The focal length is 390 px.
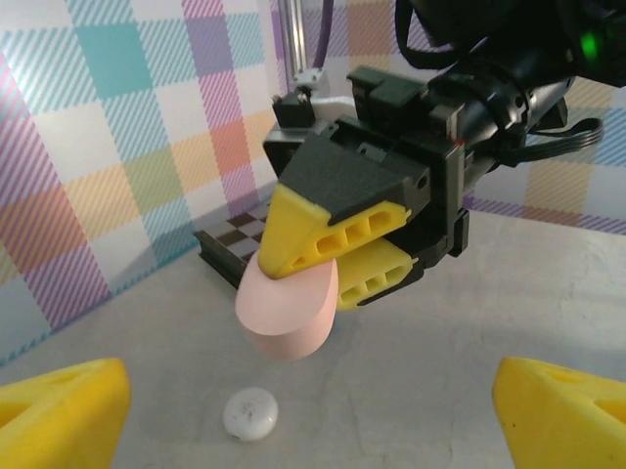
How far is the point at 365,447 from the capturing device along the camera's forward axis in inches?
12.65

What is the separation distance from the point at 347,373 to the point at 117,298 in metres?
0.354

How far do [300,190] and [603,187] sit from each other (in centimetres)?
66.9

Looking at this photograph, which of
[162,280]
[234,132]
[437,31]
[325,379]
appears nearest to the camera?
[437,31]

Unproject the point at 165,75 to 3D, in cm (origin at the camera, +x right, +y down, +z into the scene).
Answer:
(-21.9, -24.8, 59.0)

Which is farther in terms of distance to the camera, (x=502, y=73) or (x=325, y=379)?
(x=325, y=379)

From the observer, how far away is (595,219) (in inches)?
25.33

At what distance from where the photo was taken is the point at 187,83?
24.58 inches

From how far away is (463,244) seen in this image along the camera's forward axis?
0.212 m

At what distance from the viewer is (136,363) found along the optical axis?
1.416ft

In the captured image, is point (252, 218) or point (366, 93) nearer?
point (366, 93)

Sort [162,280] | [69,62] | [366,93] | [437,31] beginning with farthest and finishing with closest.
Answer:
[162,280], [69,62], [437,31], [366,93]

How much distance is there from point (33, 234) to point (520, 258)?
2.129ft

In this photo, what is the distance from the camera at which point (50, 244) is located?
1.636 feet

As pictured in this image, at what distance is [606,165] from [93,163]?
30.48 inches

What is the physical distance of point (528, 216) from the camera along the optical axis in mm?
704

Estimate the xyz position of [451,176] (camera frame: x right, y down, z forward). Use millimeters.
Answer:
(61, -25, 161)

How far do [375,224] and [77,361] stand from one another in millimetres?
435

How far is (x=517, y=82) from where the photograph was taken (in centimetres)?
19.1

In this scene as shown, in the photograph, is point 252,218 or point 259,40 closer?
point 252,218

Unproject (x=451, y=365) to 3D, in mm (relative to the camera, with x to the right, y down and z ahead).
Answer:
(145, 132, 386)

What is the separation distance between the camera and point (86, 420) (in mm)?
76

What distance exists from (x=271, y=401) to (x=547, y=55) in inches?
12.97
